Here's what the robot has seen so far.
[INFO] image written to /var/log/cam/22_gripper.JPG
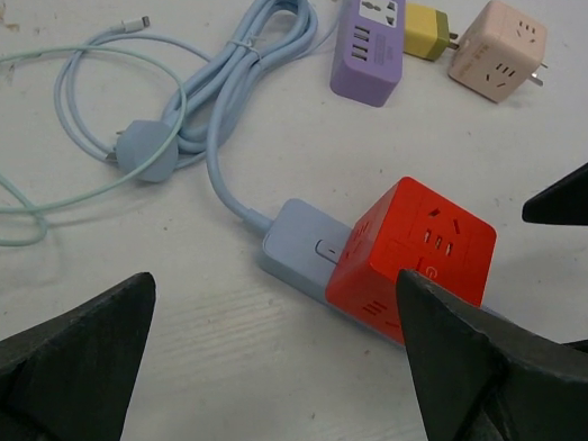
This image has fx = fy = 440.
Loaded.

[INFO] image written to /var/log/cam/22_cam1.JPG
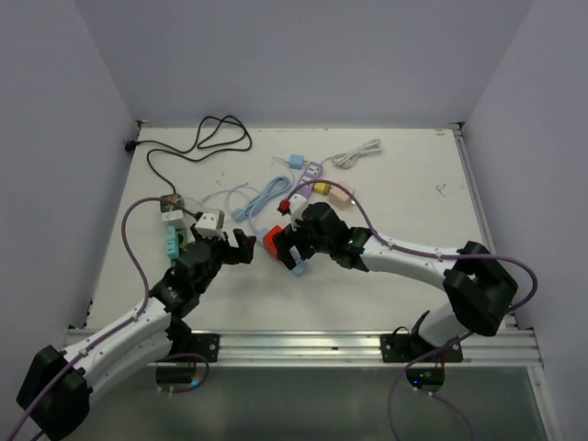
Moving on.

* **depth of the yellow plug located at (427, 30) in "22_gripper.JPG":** 375 mm
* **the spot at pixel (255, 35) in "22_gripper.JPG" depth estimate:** 317 mm
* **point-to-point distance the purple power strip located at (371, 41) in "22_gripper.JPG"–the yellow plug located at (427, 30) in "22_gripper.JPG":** 68 mm
